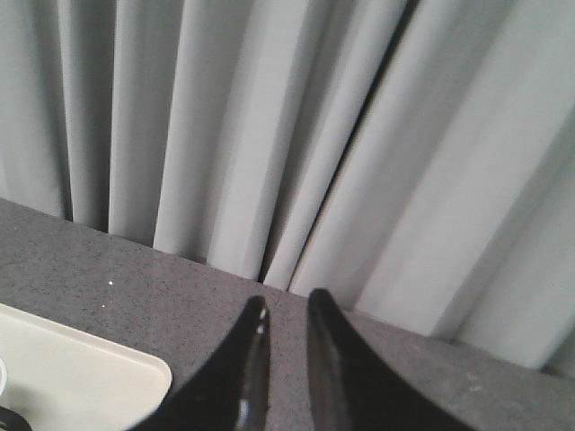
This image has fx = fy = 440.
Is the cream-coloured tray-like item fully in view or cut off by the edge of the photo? It is cut off by the edge of the photo.
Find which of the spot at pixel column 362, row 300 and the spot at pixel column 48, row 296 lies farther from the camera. spot at pixel column 362, row 300
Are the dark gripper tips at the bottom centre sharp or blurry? The dark gripper tips look blurry.
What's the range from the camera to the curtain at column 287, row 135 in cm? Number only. 60.0
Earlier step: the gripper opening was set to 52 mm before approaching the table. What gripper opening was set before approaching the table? The gripper opening was set to 52 mm.
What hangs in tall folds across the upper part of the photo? It is a pale grey curtain.
